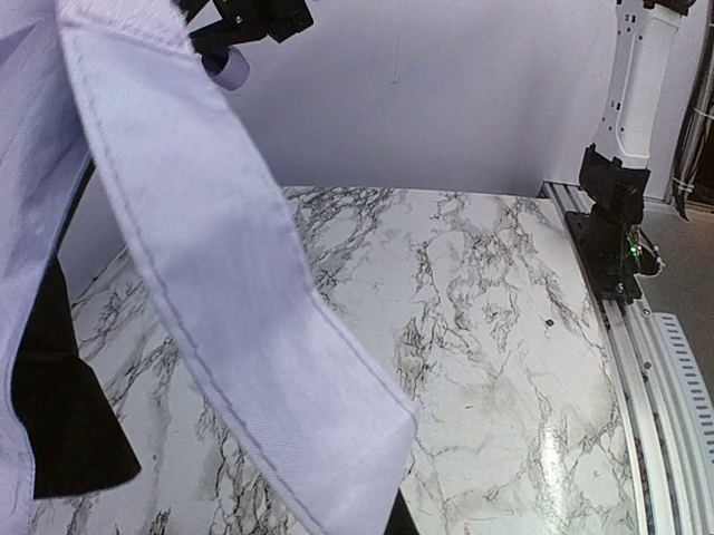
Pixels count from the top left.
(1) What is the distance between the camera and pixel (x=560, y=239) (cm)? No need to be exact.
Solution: 49 cm.
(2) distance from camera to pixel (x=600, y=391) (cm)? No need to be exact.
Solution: 30 cm.
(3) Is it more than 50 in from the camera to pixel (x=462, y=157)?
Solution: No.
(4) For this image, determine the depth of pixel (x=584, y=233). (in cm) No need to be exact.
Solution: 48 cm.
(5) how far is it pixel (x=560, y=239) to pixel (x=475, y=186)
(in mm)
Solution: 233 mm.
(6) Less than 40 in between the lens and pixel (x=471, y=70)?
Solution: Yes.
